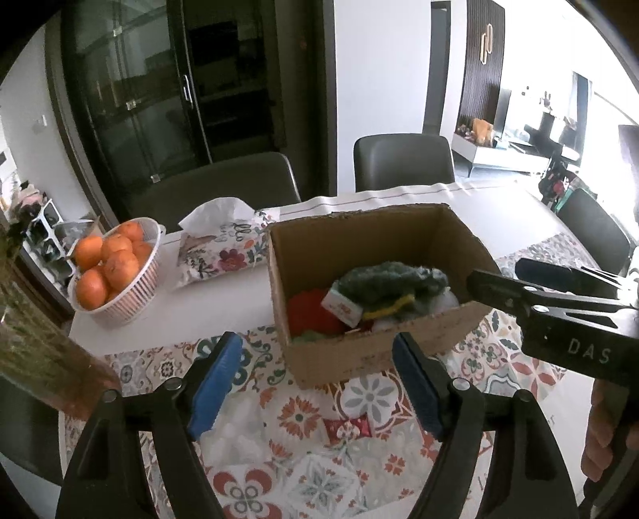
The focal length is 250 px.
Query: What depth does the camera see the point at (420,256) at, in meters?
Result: Approx. 0.358 meters.
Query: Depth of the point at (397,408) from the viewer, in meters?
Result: Approx. 0.267 meters.
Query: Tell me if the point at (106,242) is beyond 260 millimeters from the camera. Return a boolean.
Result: True
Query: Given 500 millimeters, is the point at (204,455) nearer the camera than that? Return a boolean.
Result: True
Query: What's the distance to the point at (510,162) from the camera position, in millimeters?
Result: Approx. 2029 millimeters.
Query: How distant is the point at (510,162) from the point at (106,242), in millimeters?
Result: Approx. 3437 millimeters.
